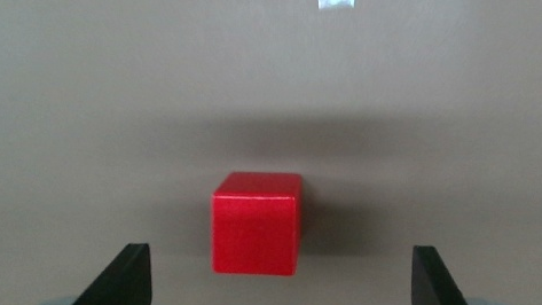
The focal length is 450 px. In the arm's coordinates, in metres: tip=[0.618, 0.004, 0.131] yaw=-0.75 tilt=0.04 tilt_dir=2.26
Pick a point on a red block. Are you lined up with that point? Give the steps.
Red block: at (254, 203)
Going straight down, the gripper lands at: (304, 161)
Error right in the image: about -0.026 m
Error up in the image: about -0.012 m
Image right, in the arm's axes = (cos(yaw), sin(yaw)) = (cos(-0.75), sin(-0.75)) = (0.732, -0.682)
Image up, in the arm's axes = (-sin(yaw), cos(yaw)) = (0.682, 0.732)
Move = error right * image right + error up * image up = -0.026 * (0.732, -0.682) + (-0.012) * (0.682, 0.732) = (-0.027, 0.009) m
Goal = tip + move = (0.618, 0.004) + (-0.027, 0.009) = (0.591, 0.013) m
Distance to move = sqrt((-0.027)^2 + 0.009^2) = 0.028 m
Lined up (within 0.02 m)? 0.028 >= 0.02, so no
